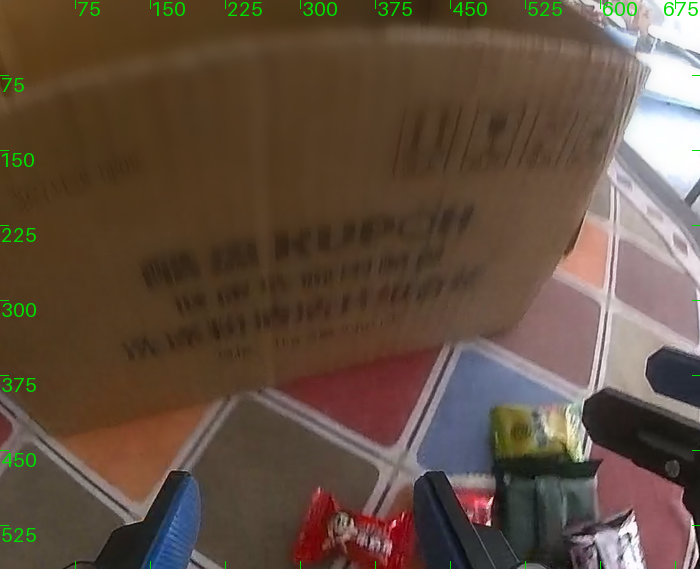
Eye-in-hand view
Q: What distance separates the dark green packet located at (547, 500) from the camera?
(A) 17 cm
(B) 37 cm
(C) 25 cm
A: (A)
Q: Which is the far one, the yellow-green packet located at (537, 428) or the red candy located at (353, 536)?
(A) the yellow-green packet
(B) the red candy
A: (A)
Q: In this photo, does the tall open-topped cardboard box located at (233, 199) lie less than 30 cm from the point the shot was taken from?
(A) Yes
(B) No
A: (A)
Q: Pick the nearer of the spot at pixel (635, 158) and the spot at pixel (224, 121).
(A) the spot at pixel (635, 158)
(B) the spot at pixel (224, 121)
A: (B)
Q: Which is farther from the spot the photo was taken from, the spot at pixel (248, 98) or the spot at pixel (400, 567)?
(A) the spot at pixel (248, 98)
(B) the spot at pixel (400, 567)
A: (B)
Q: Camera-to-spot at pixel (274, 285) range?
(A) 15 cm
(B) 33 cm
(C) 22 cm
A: (A)
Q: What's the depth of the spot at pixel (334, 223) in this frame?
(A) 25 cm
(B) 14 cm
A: (B)
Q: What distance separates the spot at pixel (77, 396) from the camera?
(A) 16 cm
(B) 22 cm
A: (A)
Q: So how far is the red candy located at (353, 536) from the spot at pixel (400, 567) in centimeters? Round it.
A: 2 cm.
